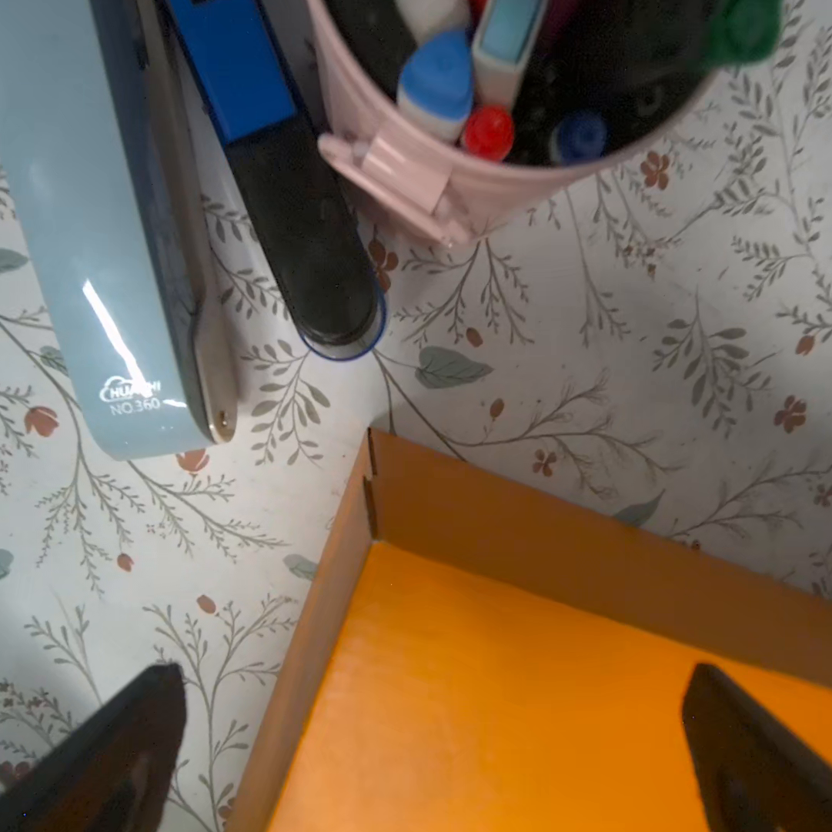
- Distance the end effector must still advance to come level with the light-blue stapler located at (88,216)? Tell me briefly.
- 8.6 centimetres in the pointing direction.
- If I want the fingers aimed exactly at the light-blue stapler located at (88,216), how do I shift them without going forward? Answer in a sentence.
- Shift 9.3 centimetres left and 6.6 centimetres up.
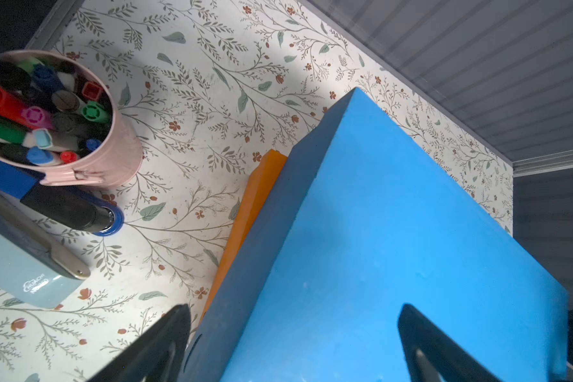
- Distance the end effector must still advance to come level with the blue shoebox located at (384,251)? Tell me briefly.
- 5.9 centimetres in the pointing direction.
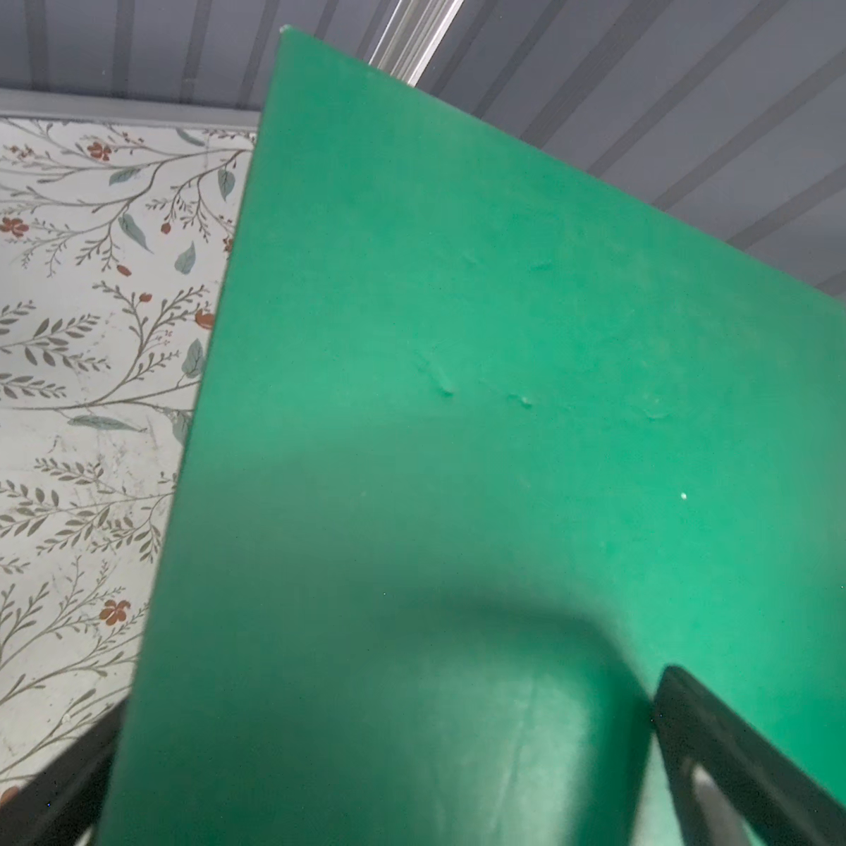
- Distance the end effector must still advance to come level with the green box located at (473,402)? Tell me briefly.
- 3.4 centimetres in the pointing direction.
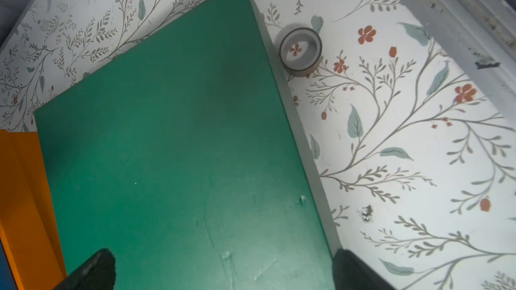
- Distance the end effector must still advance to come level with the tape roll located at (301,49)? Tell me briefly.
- 20.6 centimetres in the pointing direction.
